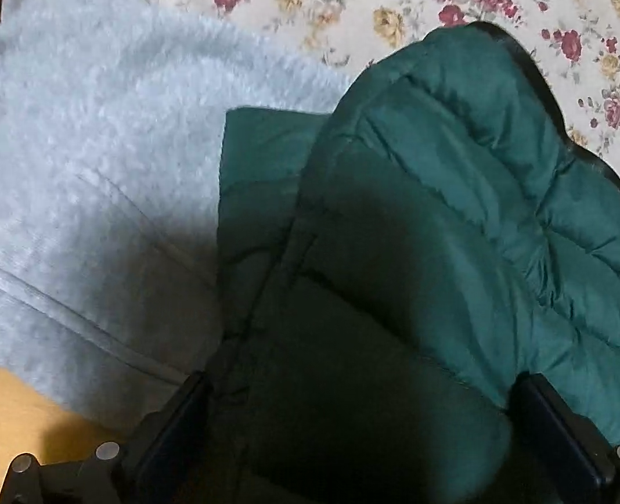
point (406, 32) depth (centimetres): 20.0
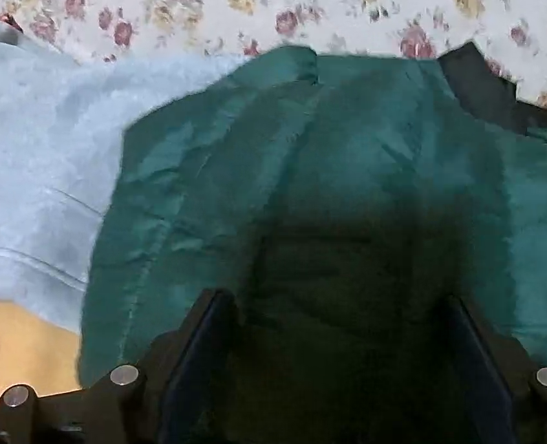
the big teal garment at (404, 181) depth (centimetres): 13.3
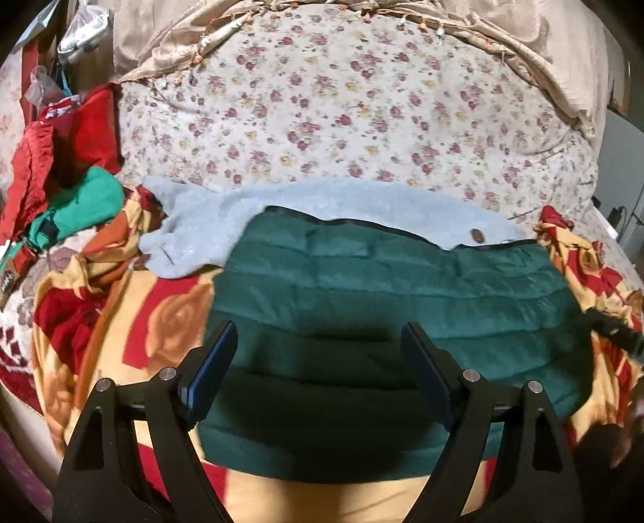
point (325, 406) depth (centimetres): 14.2
